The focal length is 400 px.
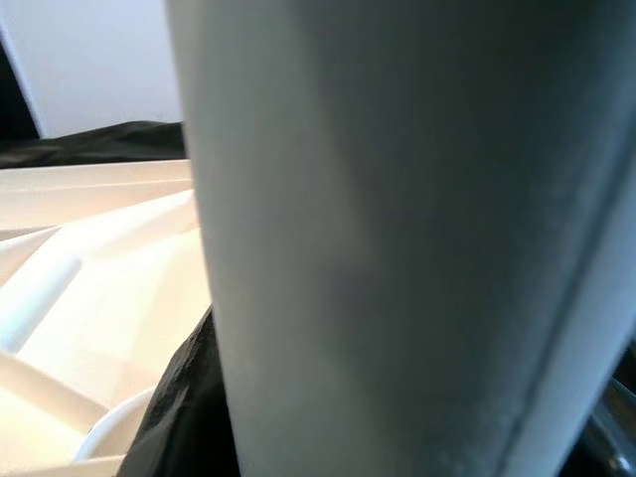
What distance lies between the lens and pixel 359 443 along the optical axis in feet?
0.220

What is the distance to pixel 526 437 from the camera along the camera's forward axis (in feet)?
0.211

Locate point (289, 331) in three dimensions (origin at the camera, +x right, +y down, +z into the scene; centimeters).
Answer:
(-0.4, 1.5, 6.4)

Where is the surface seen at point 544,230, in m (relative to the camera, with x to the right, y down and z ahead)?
(0.029, -0.001, 0.051)

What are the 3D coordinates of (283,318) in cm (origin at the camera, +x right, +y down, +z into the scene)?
(-0.5, 1.3, 6.4)

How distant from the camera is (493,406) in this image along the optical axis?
61 mm

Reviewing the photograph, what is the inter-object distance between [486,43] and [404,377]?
1.79 inches

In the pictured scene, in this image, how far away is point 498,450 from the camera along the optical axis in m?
0.064

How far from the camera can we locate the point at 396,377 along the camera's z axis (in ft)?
0.195

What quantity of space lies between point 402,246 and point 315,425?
1.43 inches

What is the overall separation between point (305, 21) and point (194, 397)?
57 millimetres

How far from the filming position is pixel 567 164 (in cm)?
4.9

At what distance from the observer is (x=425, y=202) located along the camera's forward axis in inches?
2.01

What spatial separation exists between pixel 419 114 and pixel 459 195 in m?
0.011

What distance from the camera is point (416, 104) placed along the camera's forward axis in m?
0.048

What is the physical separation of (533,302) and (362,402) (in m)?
0.029

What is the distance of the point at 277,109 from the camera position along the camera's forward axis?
0.171 ft
